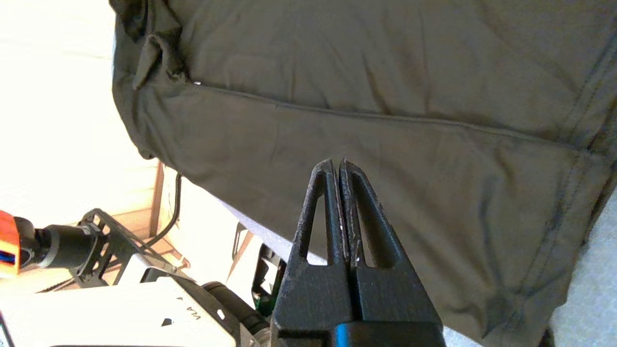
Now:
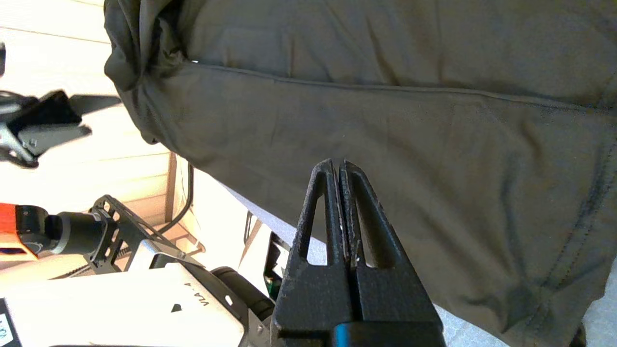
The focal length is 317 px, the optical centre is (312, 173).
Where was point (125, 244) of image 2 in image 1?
[115, 258]
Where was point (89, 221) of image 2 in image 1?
[78, 234]
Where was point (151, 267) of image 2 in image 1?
[142, 281]
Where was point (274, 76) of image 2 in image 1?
[276, 101]
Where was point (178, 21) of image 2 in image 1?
[180, 45]
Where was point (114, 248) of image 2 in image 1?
[102, 262]
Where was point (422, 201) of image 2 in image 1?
[411, 218]
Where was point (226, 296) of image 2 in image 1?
[218, 310]
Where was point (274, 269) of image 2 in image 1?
[261, 284]
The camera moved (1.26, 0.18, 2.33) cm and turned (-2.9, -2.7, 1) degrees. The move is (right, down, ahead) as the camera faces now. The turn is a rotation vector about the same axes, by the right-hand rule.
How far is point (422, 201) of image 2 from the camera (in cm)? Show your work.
In image 1: (411, 218)
Lens distortion: small
With the camera's turn undone = (411, 218) rotated by (2.9, 2.7, -1) degrees = (428, 200)
Disparity in x = 428 − 422 = 6 px, too small to triangulate
Estimated depth ≈ 24.0 cm
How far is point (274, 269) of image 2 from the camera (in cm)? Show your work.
In image 1: (261, 284)
Lens distortion: small
With the camera's turn undone = (261, 284) rotated by (2.9, 2.7, -1) degrees = (279, 266)
Disparity in x = 279 − 274 = 5 px, too small to triangulate
Estimated depth ≈ 89.0 cm
